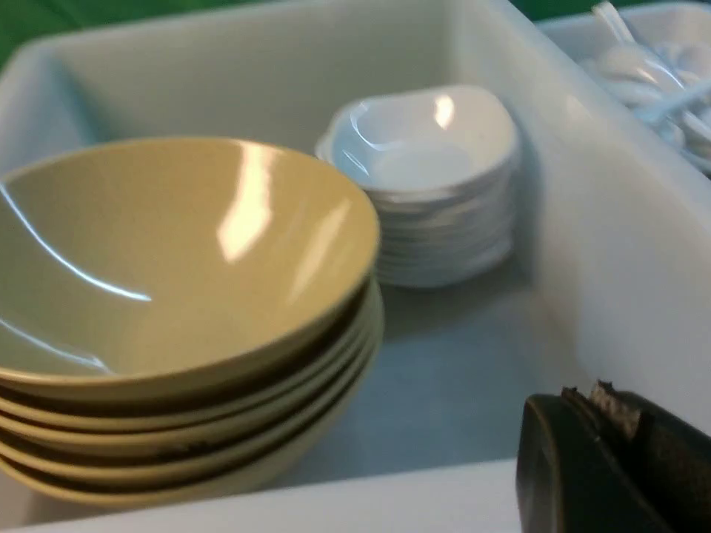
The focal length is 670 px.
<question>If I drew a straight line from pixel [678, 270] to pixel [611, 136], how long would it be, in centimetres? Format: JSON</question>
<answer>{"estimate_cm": 8.4}</answer>
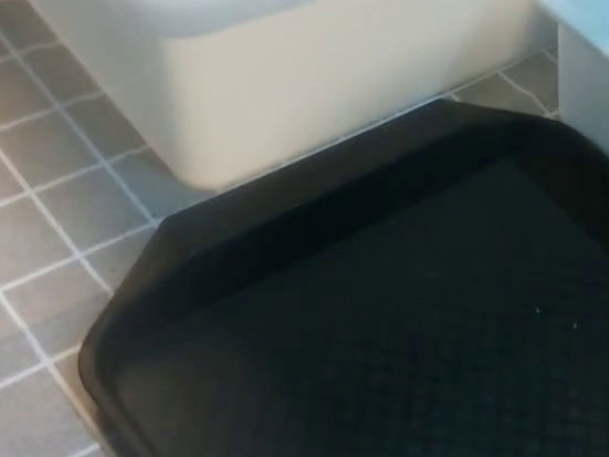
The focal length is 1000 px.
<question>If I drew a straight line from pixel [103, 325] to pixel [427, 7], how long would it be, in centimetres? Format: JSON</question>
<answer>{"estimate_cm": 22.6}</answer>
